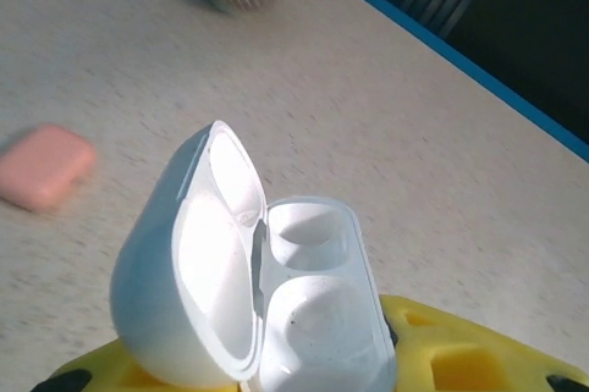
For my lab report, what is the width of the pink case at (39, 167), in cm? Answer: 5.7 cm
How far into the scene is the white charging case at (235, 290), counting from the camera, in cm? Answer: 6.3 cm
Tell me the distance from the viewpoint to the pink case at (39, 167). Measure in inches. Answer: 11.1 in
